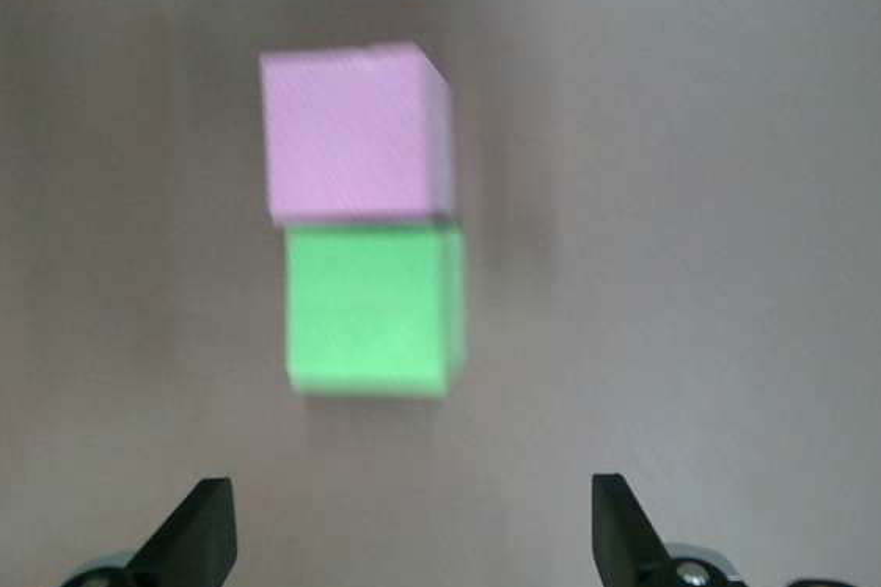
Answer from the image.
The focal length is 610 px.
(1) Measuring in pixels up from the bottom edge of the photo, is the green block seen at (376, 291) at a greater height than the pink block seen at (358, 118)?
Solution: No.
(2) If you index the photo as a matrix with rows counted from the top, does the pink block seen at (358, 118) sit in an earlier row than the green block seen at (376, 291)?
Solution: Yes.
